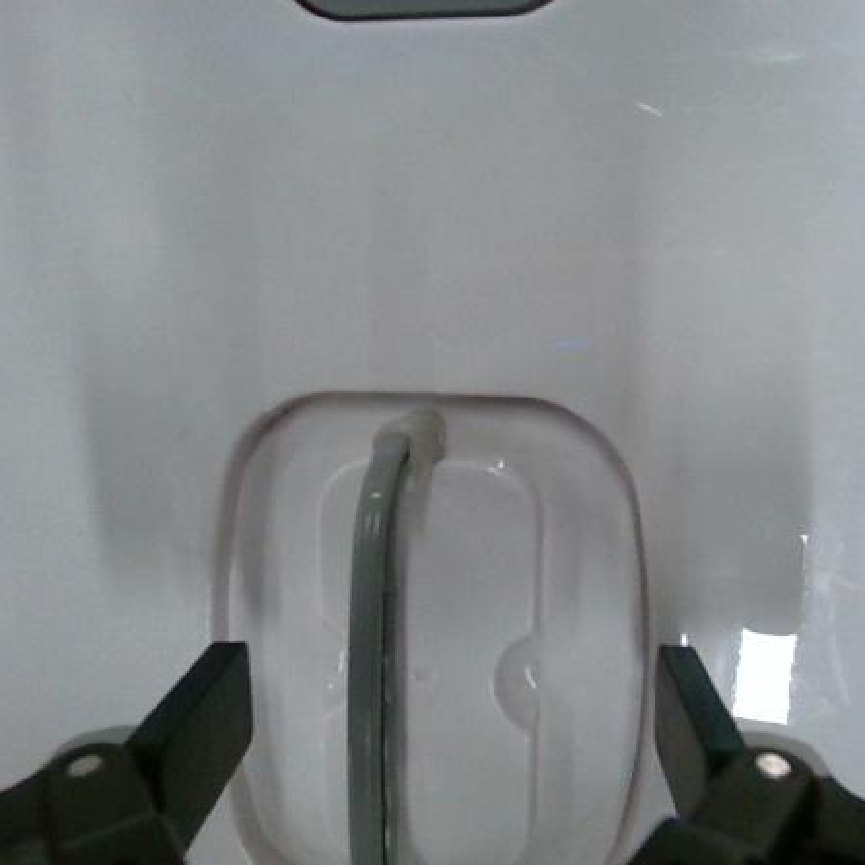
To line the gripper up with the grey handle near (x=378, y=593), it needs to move 0.015m to the left.
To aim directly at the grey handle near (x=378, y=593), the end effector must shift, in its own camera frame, up.
